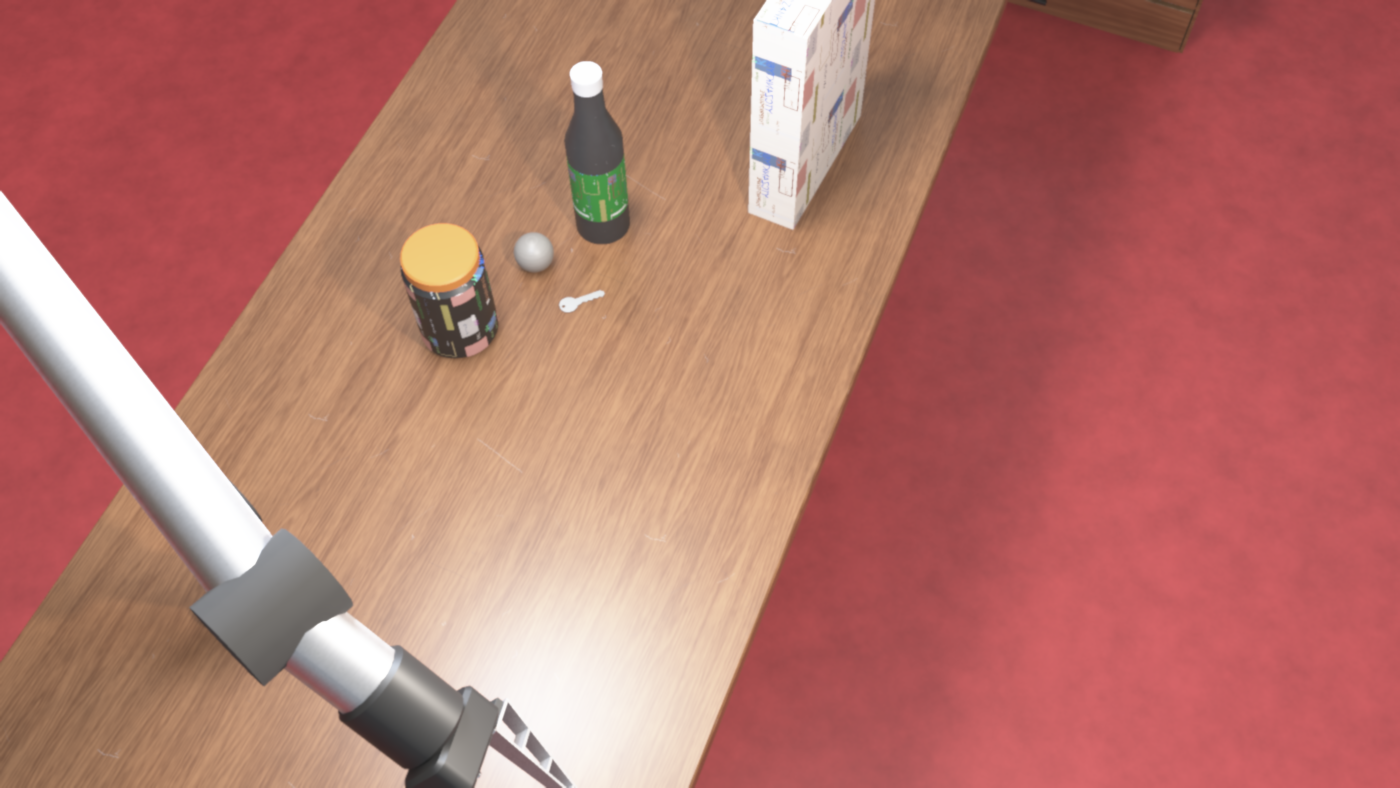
- Find out if the key at (574,303) is farther than 2 ft from the camera
Reply YES or NO.
= YES
- Which sits closer to the camera, the box at (803,98) or the spot at (1290,231), in this frame?
= box at (803,98)
- What's the distance from my viewpoint to the ball at (533,252) (feet)? Number only.
= 4.8
- Of the jar at (449,290) and the spot at (1154,342), which has the smaller depth?
= jar at (449,290)
- Camera distance of the spot at (451,326) (feet)? Number only.
= 4.5
- Find out if the spot at (390,55) is farther than 6.8 ft from the camera
Reply YES or NO.
= YES
